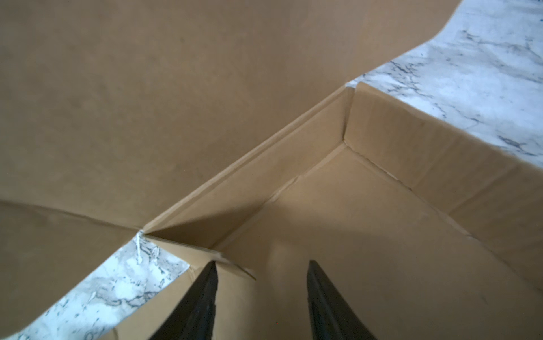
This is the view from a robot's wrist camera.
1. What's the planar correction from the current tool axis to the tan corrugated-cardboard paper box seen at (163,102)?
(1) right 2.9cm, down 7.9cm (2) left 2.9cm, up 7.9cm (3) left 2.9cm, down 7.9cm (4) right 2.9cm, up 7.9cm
2
